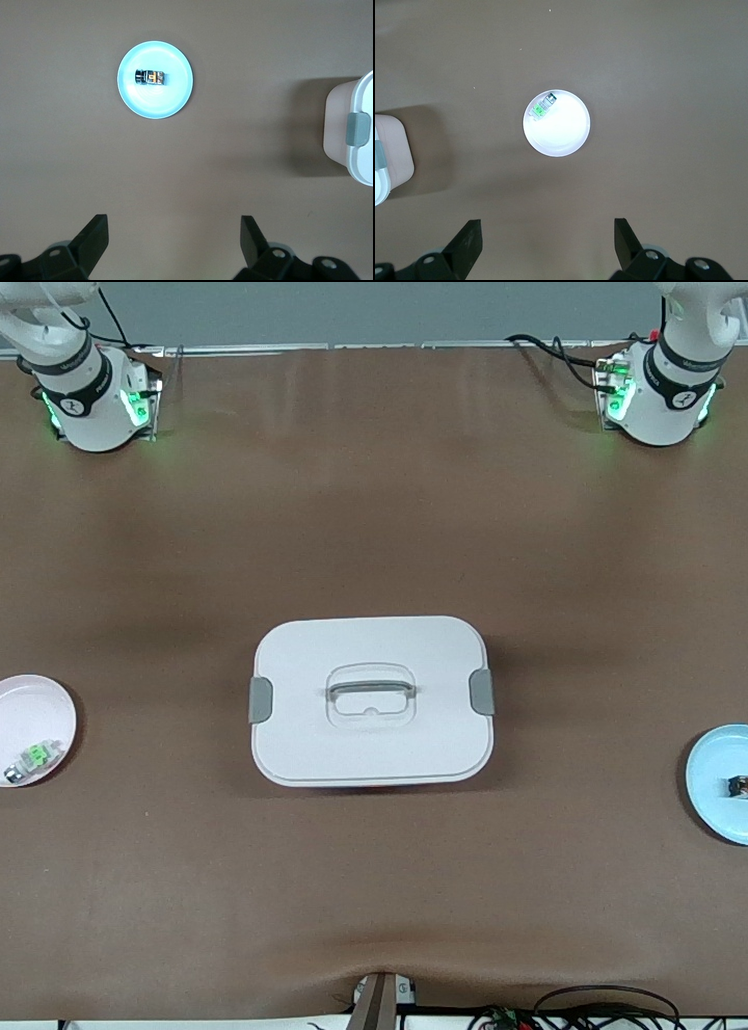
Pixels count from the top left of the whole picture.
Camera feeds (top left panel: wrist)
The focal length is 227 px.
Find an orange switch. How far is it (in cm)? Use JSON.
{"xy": [150, 76], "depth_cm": 53.2}
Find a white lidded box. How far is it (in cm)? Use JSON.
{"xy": [355, 134], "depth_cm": 42.8}
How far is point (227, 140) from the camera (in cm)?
59.2
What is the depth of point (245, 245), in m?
0.138
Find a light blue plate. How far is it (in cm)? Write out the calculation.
Location: (172, 99)
Endpoints: (137, 114), (172, 45)
Apparent size = √((172 - 137)² + (114 - 45)²) = 77 px
True size ≈ 18.6 cm
Depth = focal length × true size / apparent size = 227 × 18.6 / 77 = 54.8 cm
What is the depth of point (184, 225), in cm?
63.3
